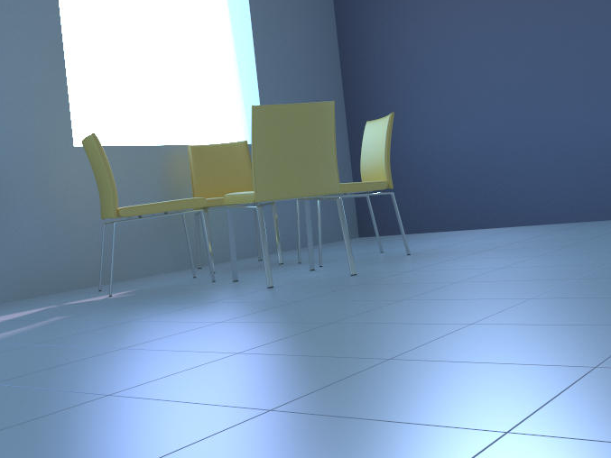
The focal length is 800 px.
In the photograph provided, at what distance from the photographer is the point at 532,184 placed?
16.8 ft

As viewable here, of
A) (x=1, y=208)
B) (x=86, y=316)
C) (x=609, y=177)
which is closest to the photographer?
(x=86, y=316)

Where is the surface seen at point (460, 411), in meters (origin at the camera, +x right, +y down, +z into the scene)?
(0.22, 0.25, 1.13)

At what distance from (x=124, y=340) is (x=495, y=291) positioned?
1.04 m

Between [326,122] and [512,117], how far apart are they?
2394 mm

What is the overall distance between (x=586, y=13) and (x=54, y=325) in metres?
3.71

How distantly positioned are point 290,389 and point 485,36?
4314mm

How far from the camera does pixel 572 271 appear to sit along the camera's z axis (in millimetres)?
2547

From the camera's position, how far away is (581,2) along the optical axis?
15.8ft

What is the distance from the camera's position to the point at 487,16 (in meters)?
5.19

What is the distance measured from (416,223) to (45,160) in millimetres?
2733

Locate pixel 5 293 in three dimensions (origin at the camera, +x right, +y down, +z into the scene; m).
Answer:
(-1.36, 0.29, 3.68)

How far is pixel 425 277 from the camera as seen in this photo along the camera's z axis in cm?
285

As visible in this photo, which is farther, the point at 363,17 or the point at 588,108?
the point at 363,17

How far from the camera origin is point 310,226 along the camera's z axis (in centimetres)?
358

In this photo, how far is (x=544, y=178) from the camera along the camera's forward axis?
200 inches

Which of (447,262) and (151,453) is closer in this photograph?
(151,453)

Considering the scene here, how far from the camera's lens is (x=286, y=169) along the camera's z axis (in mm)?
3113

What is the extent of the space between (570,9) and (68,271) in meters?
3.34

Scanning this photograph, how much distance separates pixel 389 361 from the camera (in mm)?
1504

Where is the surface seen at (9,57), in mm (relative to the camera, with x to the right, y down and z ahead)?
(-1394, -810, 3754)

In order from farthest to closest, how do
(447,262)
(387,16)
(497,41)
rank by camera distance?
(387,16), (497,41), (447,262)

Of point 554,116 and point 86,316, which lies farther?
point 554,116
